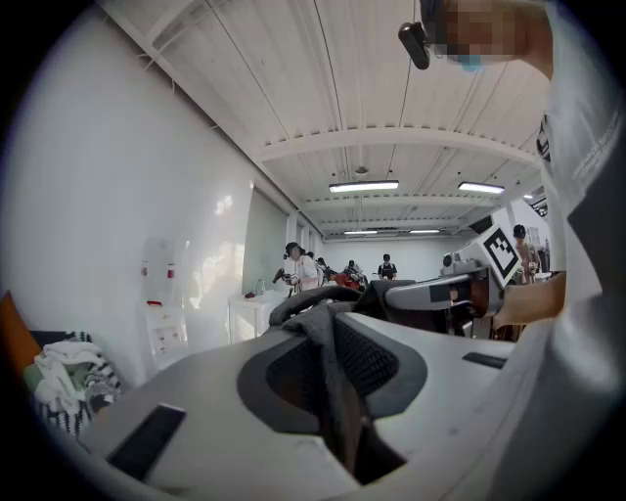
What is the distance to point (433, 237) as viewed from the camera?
4302 millimetres

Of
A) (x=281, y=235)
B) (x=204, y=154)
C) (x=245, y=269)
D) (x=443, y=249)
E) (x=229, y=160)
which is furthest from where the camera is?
(x=443, y=249)

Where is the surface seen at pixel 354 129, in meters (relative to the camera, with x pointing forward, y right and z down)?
(1.533, 0.436, -1.434)

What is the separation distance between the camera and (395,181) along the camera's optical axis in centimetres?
209.3

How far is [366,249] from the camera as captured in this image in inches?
185.05

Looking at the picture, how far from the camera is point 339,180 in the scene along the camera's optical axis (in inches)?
107.93

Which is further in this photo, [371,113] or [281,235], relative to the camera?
[281,235]

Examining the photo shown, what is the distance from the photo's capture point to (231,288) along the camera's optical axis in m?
1.628

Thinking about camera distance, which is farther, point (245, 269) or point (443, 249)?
point (443, 249)

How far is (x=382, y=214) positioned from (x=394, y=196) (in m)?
1.003

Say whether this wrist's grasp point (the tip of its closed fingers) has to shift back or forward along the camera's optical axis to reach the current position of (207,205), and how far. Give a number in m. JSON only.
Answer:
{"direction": "forward", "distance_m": 1.225}

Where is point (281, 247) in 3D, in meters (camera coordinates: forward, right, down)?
(3.261, -0.859, 0.045)

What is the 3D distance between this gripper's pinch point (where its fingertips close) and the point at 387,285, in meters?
0.078

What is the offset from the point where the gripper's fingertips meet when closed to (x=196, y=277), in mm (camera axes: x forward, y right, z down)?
(1074, -1215, 264)

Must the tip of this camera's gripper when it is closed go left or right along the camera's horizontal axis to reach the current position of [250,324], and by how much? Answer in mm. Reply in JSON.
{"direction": "left", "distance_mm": 780}

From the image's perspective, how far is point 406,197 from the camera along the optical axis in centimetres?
307.0

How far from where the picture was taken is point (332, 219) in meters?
4.573

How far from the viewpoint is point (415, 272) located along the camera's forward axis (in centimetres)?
426.2

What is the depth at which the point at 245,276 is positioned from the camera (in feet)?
6.783

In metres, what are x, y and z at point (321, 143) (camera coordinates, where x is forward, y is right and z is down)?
(1.636, 0.024, -1.276)

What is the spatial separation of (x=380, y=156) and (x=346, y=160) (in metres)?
0.545

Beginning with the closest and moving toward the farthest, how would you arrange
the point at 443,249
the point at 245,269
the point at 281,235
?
the point at 245,269, the point at 281,235, the point at 443,249

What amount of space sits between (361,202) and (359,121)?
2017 millimetres

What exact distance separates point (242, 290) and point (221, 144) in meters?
1.887

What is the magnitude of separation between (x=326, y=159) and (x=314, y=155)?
20.3 centimetres

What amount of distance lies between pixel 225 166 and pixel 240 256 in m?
1.173

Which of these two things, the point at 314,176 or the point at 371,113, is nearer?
the point at 371,113
